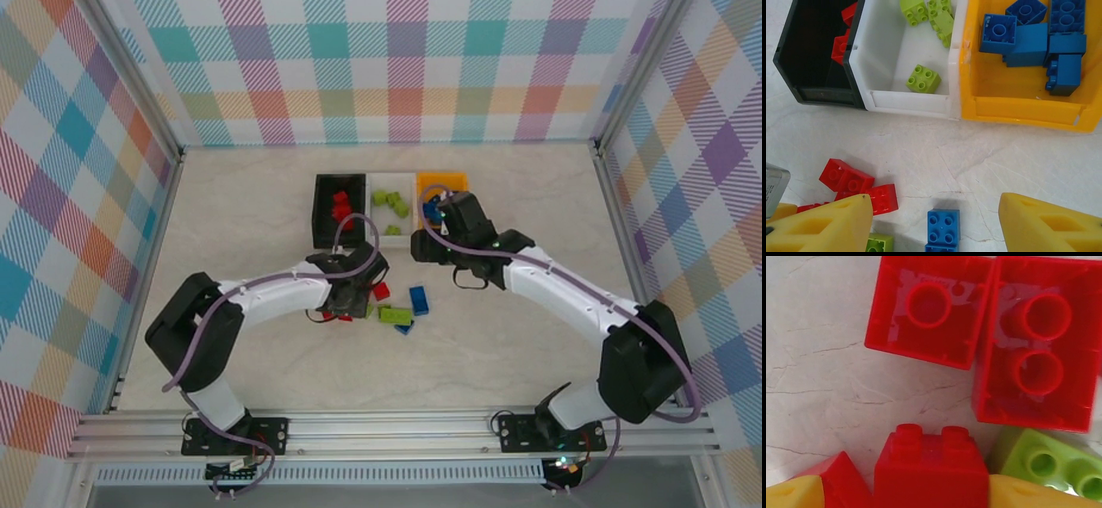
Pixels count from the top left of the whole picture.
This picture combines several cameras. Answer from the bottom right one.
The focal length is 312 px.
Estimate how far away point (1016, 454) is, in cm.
9.5
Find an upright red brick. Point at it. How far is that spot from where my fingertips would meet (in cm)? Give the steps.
Where the fingertips would meet: pixel (903, 491), depth ≈ 9.3 cm
Upright red brick: pixel (928, 492), depth ≈ 8.6 cm
Forward = object depth - fingertip depth = 8.6 - 9.3 = -0.7 cm
Right of the fingertips ≈ 0.7 cm
Down from the fingertips ≈ -0.3 cm
Total distance = √(forward² + right² + down²) = √((-0.7)² + 0.7² + (-0.3)²) = 1.0 cm
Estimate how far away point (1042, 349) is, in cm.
9.3
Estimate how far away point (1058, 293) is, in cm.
9.0
